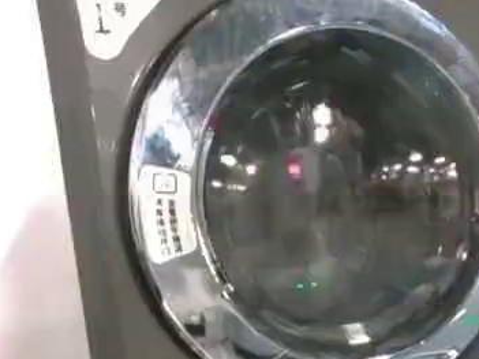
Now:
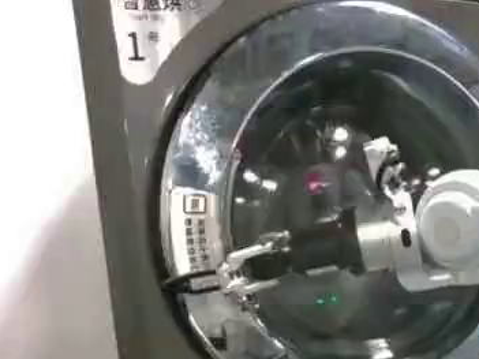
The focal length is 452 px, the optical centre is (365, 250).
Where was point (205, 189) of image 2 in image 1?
[176, 168]
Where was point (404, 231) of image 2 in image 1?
moved
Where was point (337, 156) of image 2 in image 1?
[317, 137]
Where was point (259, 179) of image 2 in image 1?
[234, 160]
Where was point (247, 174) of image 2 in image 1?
[221, 154]
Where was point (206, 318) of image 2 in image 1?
[183, 305]
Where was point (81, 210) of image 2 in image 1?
[53, 196]
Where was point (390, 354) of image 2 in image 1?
[368, 338]
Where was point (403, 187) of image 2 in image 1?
moved
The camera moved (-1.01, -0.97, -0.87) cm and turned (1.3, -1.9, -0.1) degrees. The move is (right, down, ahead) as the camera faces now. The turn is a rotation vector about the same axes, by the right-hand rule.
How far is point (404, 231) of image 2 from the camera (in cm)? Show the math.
In image 1: it moved, so can't triangulate
Depth by eye ≈ 42.1 cm
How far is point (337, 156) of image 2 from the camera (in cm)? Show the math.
In image 1: (317, 137)
Lens distortion: small
Without the rotation = (317, 137) rotated by (-1.3, 1.9, 0.1) degrees = (333, 148)
Parallax in y = 148 − 156 = -8 px, too small to triangulate
Depth by eye ≈ 62.3 cm
